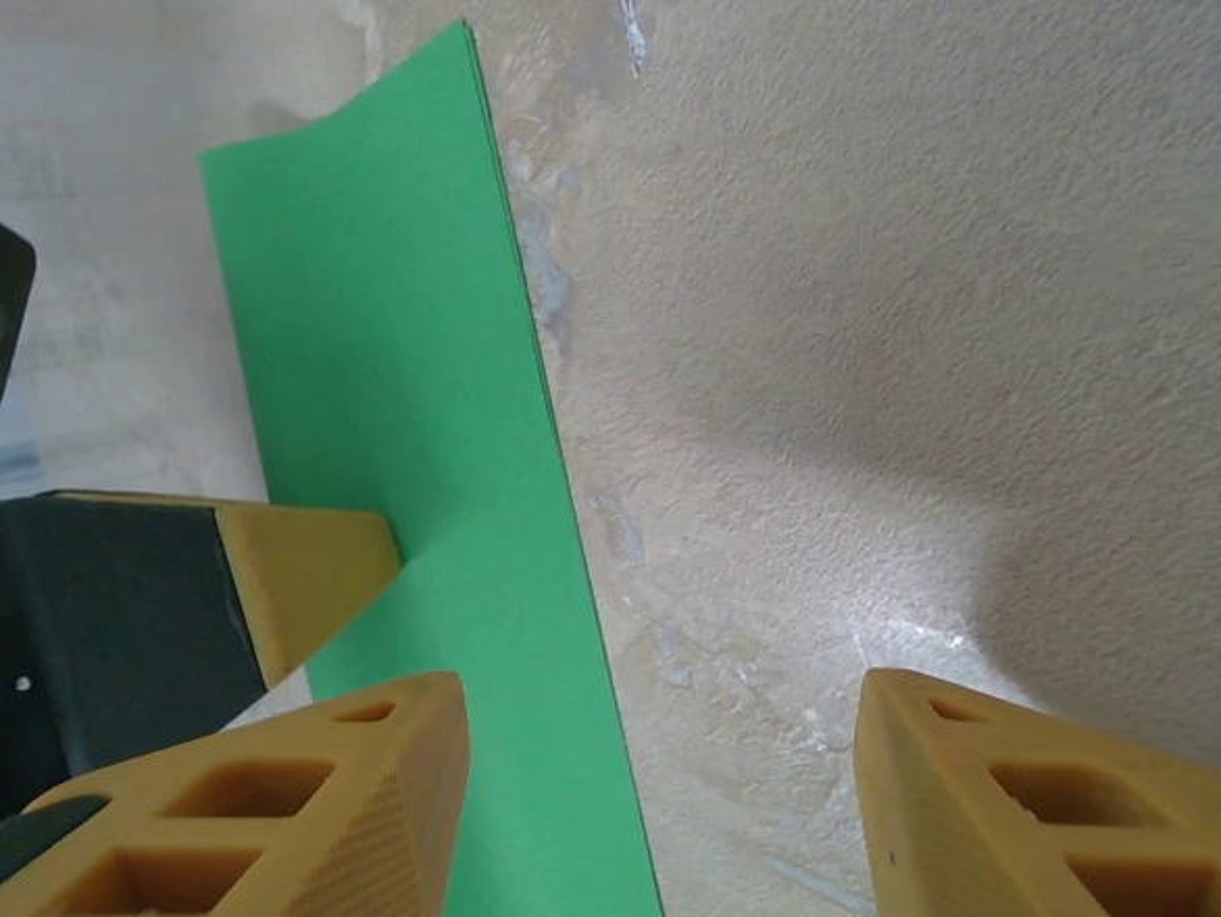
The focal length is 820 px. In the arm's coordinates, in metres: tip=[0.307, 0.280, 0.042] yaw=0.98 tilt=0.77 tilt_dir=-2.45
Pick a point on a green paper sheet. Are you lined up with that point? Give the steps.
Green paper sheet: at (367, 251)
Where the gripper would land, going straight down: (810, 612)
Offset right in the image ≈ -0.112 m
Offset up in the image ≈ 0.044 m
Image right, in the arm's axes = (cos(yaw), sin(yaw)) = (cos(0.98), sin(0.98)) = (0.557, 0.830)
Image up, in the arm's axes = (-sin(yaw), cos(yaw)) = (-0.830, 0.557)
Move = offset right * image right + offset up * image up = -0.112 * (0.557, 0.830) + 0.044 * (-0.830, 0.557) = (-0.099, -0.068) m
Goal = tip + move = (0.307, 0.280) + (-0.099, -0.068) = (0.208, 0.212) m
Distance to move = sqrt((-0.099)^2 + (-0.068)^2) = 0.120 m
Lined up (within 0.02 m)? 0.120 >= 0.02, so no
